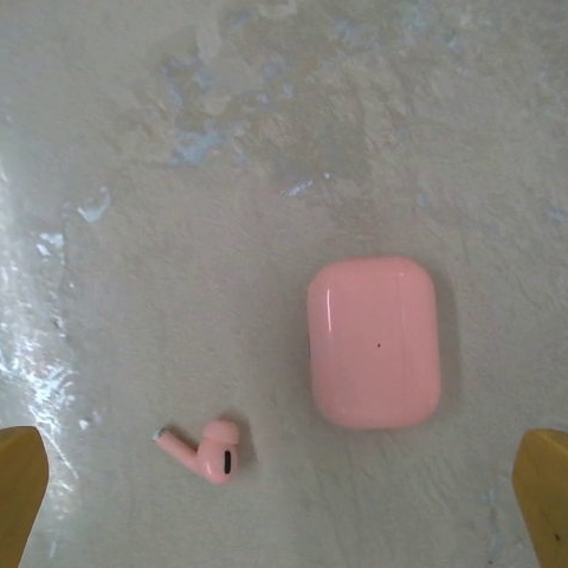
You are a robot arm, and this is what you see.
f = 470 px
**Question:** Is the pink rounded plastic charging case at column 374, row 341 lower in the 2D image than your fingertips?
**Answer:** no

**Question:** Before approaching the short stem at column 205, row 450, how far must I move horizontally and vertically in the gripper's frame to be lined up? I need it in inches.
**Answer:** 1.0 inches to the left and 2.2 inches down

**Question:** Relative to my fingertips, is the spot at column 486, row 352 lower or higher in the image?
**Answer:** higher

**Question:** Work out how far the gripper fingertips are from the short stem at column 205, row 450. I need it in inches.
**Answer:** 3.2 inches

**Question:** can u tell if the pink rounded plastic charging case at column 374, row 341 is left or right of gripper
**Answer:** right

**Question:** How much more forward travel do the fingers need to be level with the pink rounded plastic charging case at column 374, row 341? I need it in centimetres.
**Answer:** 6.2 centimetres

